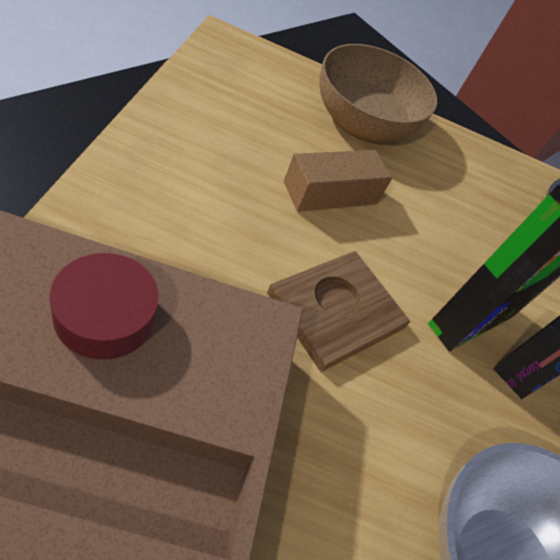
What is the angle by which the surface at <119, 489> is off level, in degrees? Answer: Around 0°
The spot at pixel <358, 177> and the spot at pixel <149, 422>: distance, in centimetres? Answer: Around 19.8 cm
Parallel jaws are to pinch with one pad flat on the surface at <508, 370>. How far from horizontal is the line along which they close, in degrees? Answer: Around 0°
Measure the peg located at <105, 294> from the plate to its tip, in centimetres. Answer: Around 1.5 cm
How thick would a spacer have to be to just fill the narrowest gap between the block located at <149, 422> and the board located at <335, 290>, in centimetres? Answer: Around 1.2 cm
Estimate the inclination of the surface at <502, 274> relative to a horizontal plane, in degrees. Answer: Around 90°
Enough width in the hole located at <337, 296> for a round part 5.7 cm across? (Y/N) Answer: N
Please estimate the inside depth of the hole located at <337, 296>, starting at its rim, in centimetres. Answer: Around 0.5 cm
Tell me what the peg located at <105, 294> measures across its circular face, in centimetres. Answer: Around 3.9 cm
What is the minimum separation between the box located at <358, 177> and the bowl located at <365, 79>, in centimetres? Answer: Around 2.3 cm
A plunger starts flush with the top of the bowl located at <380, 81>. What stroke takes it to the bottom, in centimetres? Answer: Around 2.4 cm
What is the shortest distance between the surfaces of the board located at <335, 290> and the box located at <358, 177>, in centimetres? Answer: Around 3.8 cm
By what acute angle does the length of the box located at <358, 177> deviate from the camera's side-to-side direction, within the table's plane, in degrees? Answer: Around 20°
